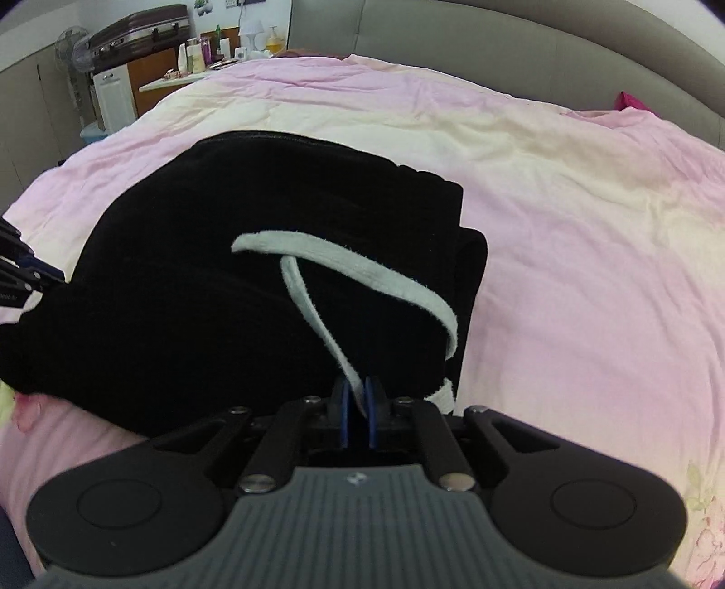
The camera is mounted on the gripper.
Query: Distance from camera to the bedspread at (566,226): does it exceed 0.13 metres?
[a] Yes
[b] No
Result: a
Query: What's the length of the vector from the bedspread at (566,226) to the spot at (171,149)?
[a] 0.819 metres
[b] 0.341 metres
[c] 0.529 metres
Result: c
Query: Let me check the distance from the grey padded headboard at (498,41) to the cluttered counter at (181,77).
[a] 1.213 metres
[b] 1.726 metres
[c] 0.852 metres
Result: a
Query: If I'm looking through this camera, how far away is the cluttered counter at (181,77)?
[a] 0.412 metres
[b] 1.641 metres
[c] 1.035 metres
[d] 0.653 metres
Result: c
Query: Say whether the spot at (479,205) sits closer to the lens than the grey padded headboard at (498,41) does.
[a] No
[b] Yes
Result: b
Query: Camera-to-spot at (166,347) range?
[a] 0.143 metres
[b] 0.085 metres
Result: a
Query: Tell me if the spot at (430,435) is nearer to the camera than 0.03 metres.
[a] No
[b] Yes
Result: a
Query: From this vantage point, how far off is the spot at (171,149)?
[a] 0.212 metres
[b] 0.409 metres
[c] 0.790 metres
[d] 0.110 metres
Result: b
